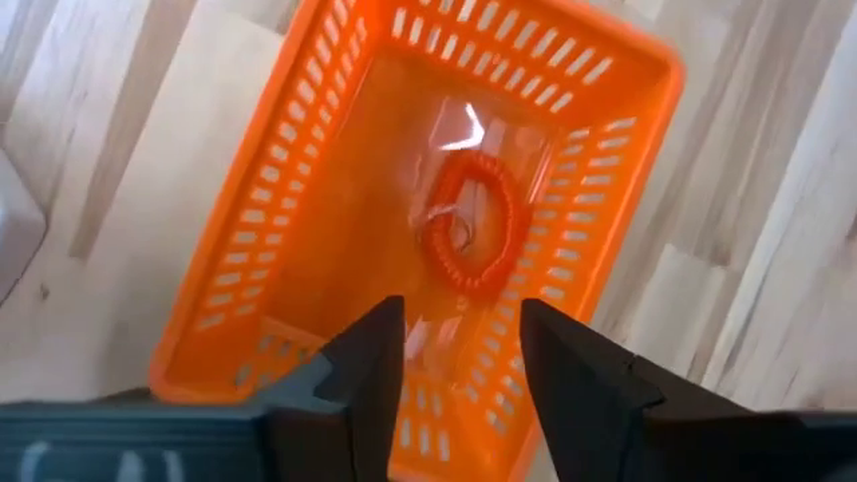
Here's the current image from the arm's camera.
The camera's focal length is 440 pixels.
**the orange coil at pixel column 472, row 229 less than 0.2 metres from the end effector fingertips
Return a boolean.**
True

